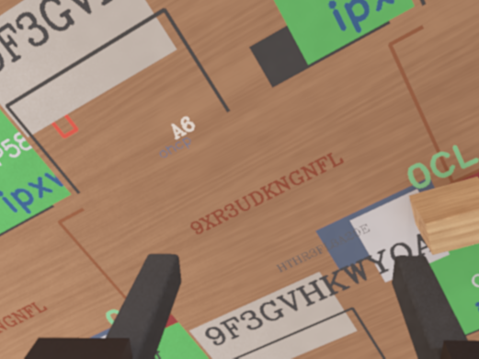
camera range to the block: 23.9 cm
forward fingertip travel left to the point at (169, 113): 13.0 cm
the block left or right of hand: right
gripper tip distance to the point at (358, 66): 14.3 cm
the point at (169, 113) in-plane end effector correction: 7.1 cm to the left and 1.1 cm up
